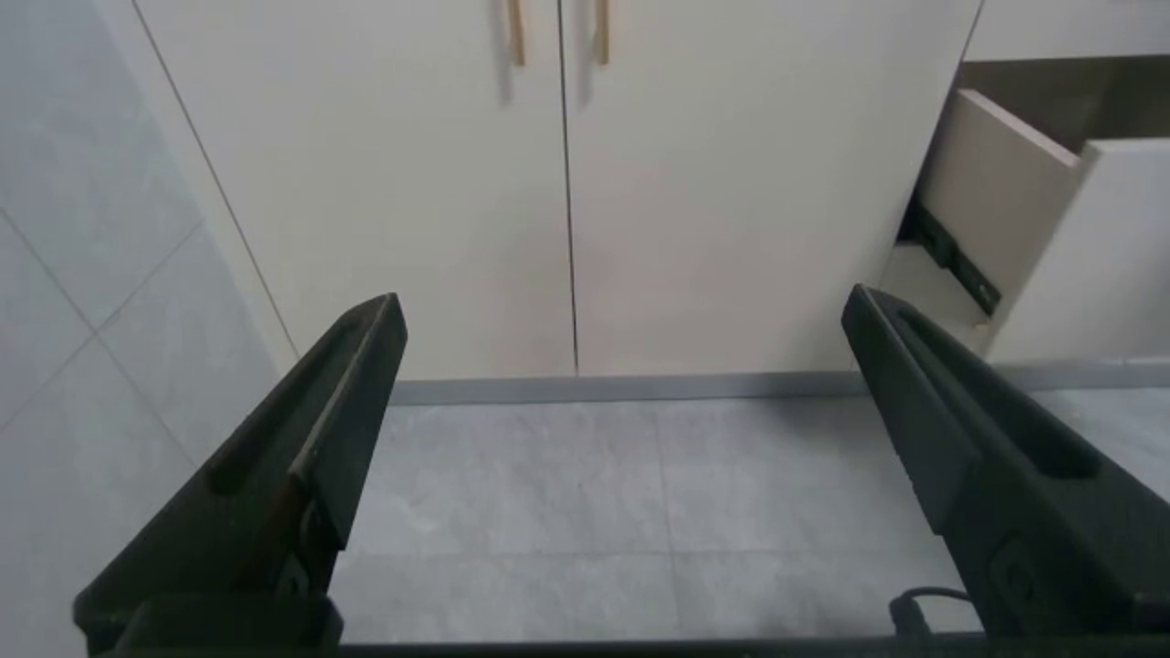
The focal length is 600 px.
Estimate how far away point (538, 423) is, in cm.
96.3
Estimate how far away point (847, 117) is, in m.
0.619
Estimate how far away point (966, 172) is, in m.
0.599
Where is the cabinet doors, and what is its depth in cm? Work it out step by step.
Location: (547, 165)
Edges: (221, 191), (565, 182)
Apparent span = √((565 − 221)² + (191 − 182)²) = 344 px
Actual span ≈ 39.0 cm
Depth = focal length × actual span ÷ apparent span = 600 × 39.0 ÷ 344 = 68.0 cm
